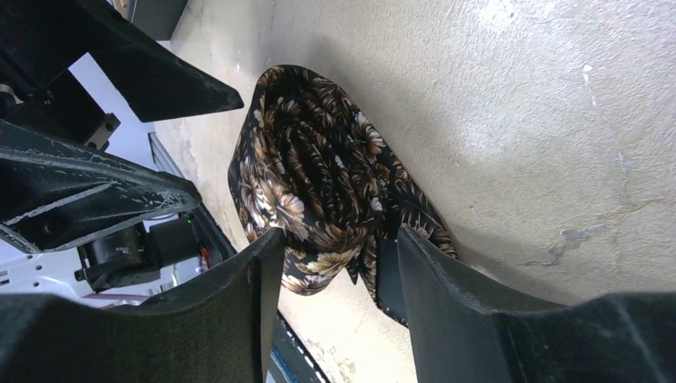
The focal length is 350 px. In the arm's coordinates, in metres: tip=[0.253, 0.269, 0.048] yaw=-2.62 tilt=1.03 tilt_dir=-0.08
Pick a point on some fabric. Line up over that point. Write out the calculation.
Fabric: at (322, 183)
Where the gripper would land: (340, 232)
Error right in the picture ≈ -0.012 m
Error up in the picture ≈ 0.020 m
Picture right, in the arm's axes = (cos(yaw), sin(yaw)) = (cos(-2.62), sin(-2.62)) = (-0.867, -0.498)
Picture up, in the arm's axes = (-sin(yaw), cos(yaw)) = (0.498, -0.867)
Move = error right · picture right + error up · picture up = -0.012 · (-0.867, -0.498) + 0.020 · (0.498, -0.867) = (0.020, -0.011) m
Target = tip + move = (0.253, 0.269) + (0.020, -0.011) = (0.273, 0.258) m
Distance to move = √(0.020² + (-0.011)²) = 0.023 m
Already lined up (within 0.02 m)? 0.023 ≥ 0.02, so no
